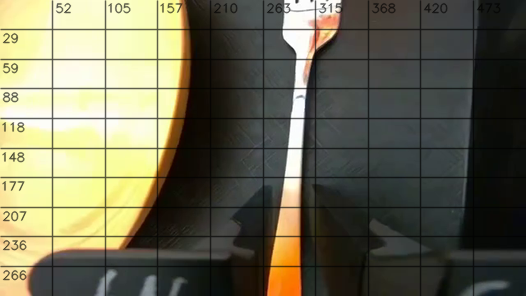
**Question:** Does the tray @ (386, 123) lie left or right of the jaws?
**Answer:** That's right.

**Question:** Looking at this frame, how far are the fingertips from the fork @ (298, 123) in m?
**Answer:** The fingertips are 0.030 m from the fork @ (298, 123).

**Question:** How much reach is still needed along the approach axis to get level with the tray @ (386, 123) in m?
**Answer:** The tray @ (386, 123): 0.010 m.

